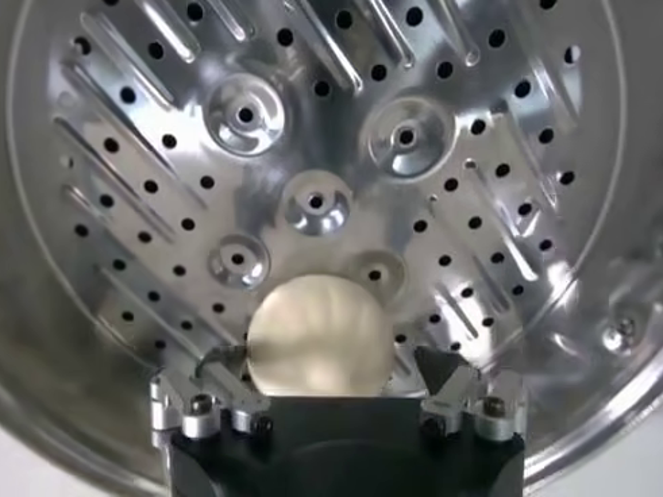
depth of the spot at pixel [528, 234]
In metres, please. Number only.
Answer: 0.225
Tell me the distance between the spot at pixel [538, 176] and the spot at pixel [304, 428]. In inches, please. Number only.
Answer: 6.1
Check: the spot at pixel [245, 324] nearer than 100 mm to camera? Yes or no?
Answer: no
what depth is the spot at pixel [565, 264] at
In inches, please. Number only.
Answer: 9.1
